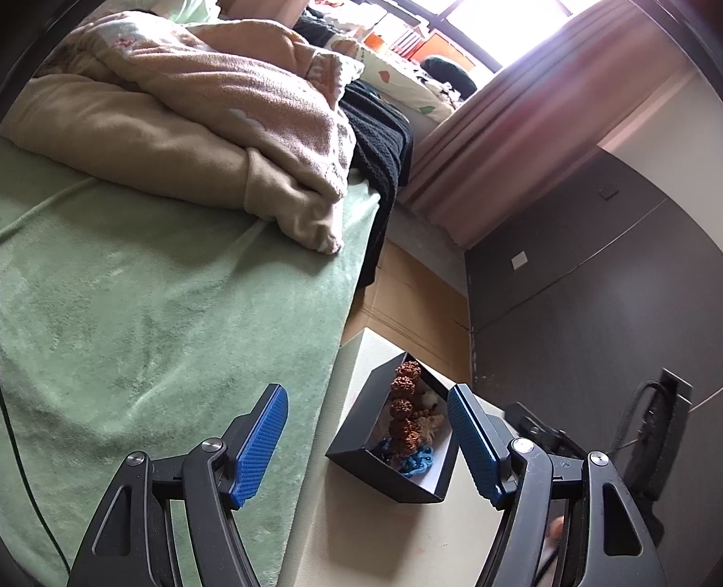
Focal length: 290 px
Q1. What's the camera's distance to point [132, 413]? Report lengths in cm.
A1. 14.8 cm

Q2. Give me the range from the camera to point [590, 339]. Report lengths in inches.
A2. 28.5 in

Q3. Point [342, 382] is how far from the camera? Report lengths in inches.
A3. 11.5 in

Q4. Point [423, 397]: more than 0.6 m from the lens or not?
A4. no

